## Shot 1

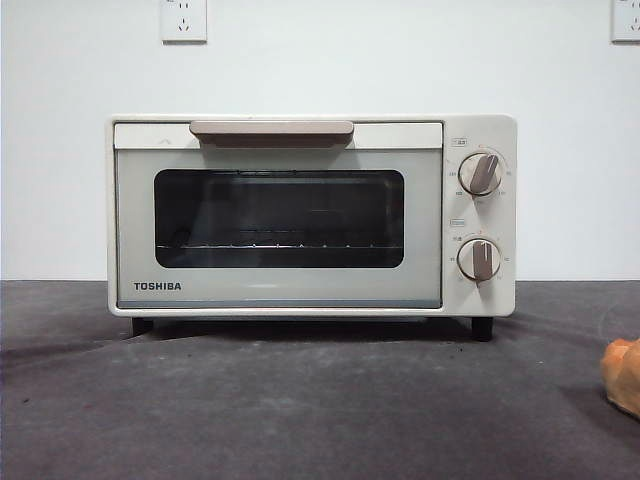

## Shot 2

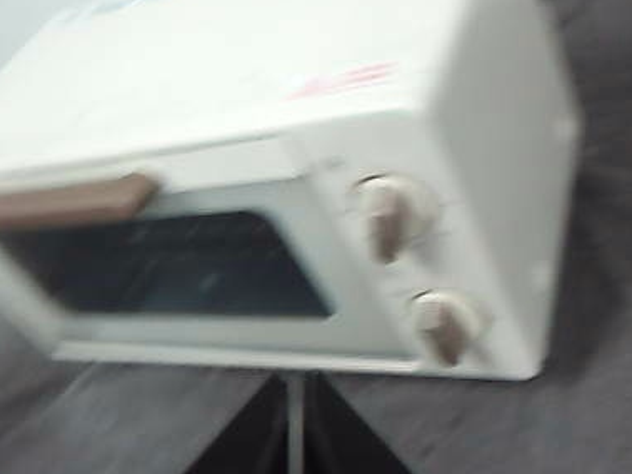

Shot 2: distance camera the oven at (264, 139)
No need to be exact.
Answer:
32 cm
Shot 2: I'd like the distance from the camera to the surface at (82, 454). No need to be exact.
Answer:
51 cm
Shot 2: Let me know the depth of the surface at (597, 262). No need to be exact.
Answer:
46 cm
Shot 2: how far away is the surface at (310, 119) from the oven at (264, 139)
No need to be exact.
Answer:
3 cm
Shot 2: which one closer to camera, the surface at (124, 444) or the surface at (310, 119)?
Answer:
the surface at (310, 119)
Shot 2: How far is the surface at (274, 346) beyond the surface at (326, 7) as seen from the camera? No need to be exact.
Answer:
8 cm
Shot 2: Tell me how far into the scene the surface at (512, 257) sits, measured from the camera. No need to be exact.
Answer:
36 cm
